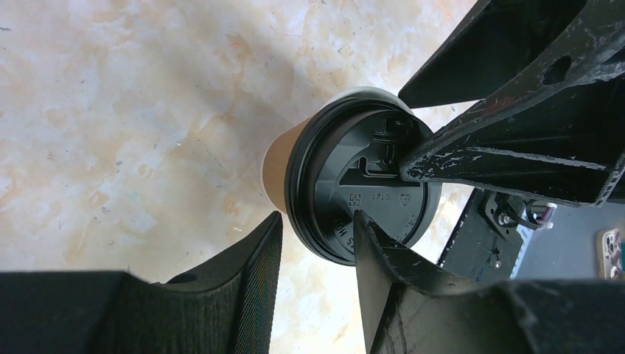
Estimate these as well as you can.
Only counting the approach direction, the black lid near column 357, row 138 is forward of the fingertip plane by 2.3 cm.
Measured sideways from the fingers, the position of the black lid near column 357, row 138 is 1.7 cm to the right.
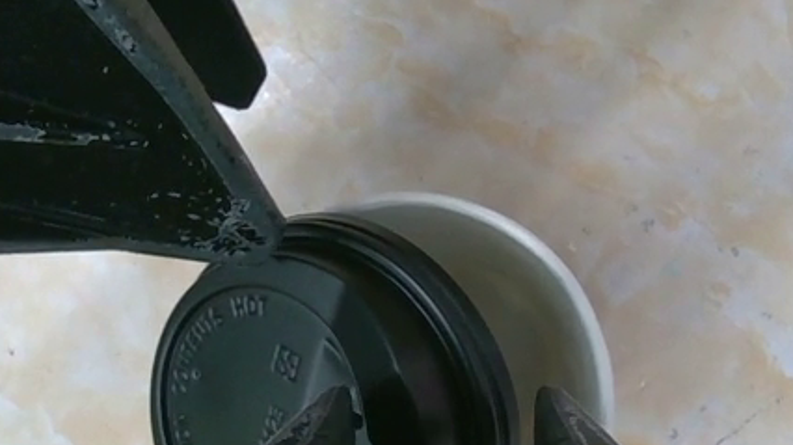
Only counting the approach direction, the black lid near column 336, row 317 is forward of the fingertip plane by 1.5 cm.
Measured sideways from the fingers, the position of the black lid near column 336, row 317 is 2.1 cm to the left.
